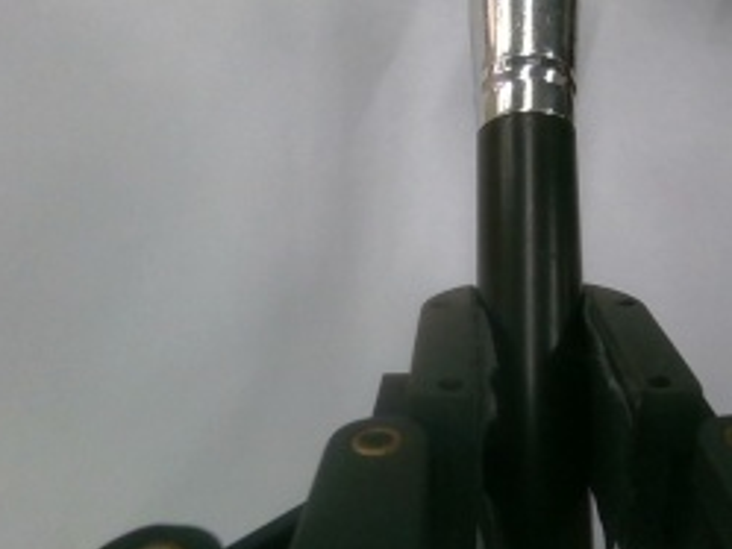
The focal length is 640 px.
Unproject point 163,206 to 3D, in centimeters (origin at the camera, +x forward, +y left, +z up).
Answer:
(16.3, 4.8, 1.6)

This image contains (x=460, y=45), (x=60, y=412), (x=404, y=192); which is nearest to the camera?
(x=60, y=412)

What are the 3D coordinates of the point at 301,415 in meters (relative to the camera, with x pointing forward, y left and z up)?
(0.143, 0.014, -0.031)

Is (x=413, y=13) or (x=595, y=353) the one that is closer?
(x=595, y=353)

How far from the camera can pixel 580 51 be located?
0.614 feet

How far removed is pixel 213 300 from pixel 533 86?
95 mm

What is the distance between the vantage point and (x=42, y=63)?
0.180 meters

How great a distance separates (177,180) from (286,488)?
0.262 ft

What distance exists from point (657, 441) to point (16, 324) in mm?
137

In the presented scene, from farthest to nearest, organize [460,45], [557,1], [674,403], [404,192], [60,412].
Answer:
[460,45] > [404,192] > [60,412] > [557,1] > [674,403]

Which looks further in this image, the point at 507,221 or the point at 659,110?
the point at 659,110

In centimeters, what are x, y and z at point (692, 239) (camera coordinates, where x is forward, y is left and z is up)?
(16.1, -8.8, 1.0)

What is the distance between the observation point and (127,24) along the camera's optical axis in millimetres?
186

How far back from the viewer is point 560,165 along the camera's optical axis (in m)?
0.082

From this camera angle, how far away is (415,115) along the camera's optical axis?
176 mm

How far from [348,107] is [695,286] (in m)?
0.104

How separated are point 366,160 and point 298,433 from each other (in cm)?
7.2

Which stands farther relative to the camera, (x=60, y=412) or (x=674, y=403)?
(x=60, y=412)

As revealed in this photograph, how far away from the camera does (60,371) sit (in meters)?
0.147

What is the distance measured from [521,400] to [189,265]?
10.0 centimetres

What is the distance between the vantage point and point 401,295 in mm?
155

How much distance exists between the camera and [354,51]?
0.185 meters

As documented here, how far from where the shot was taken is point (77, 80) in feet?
0.584
